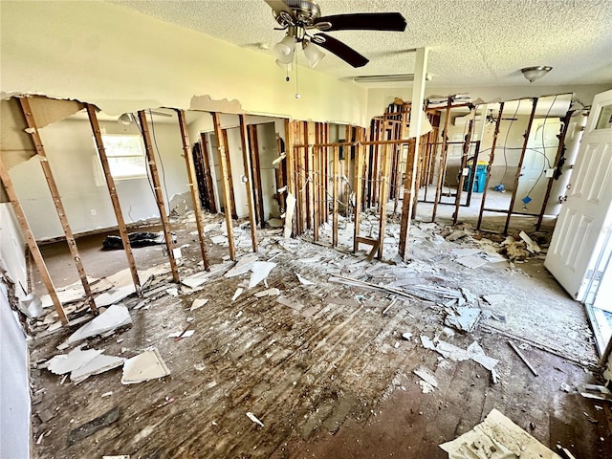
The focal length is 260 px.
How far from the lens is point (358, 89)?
533 cm

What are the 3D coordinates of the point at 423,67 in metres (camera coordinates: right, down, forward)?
(1.38, -1.91, 3.00)

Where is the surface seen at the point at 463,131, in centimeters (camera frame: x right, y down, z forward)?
(642, -400, 1042)

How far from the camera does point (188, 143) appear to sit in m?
2.96

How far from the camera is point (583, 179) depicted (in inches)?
113

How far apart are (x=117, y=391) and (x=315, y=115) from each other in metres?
4.30

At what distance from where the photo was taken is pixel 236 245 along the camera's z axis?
14.7ft

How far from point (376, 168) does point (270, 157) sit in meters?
2.67

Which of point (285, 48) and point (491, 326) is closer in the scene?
point (285, 48)

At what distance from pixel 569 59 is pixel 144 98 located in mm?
4856

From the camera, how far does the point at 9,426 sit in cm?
126

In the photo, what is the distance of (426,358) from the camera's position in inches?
81.5

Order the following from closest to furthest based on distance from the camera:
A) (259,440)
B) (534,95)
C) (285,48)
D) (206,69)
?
(259,440)
(285,48)
(206,69)
(534,95)

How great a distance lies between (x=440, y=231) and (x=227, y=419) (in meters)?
4.69

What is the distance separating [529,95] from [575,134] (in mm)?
1031

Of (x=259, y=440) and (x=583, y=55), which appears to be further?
(x=583, y=55)

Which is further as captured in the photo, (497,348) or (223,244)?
(223,244)

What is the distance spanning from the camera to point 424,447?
1470 millimetres

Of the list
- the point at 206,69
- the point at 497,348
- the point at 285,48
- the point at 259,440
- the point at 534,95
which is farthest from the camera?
the point at 534,95

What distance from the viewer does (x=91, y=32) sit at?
83.7 inches

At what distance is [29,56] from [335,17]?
2285mm

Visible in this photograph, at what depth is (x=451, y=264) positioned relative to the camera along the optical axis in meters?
3.68

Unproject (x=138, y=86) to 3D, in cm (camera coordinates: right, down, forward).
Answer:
(-161, -137, 245)
